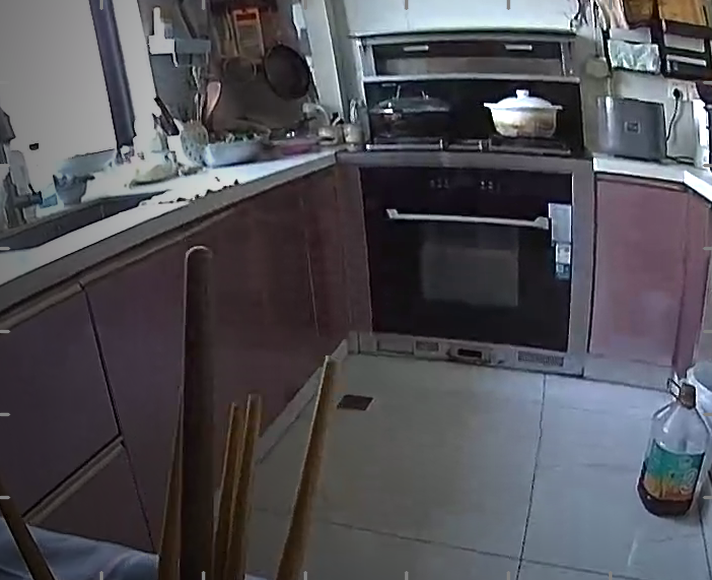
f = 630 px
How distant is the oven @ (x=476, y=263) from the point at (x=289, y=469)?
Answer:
102 centimeters
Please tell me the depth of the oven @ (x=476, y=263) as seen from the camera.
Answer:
224 centimeters
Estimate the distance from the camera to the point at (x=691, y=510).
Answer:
148 centimeters
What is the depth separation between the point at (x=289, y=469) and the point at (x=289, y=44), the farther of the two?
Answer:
96 centimeters
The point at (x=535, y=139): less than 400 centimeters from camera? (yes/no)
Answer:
yes
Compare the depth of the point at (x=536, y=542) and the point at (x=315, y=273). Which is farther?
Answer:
the point at (x=315, y=273)
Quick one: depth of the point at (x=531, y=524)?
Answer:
147 centimeters
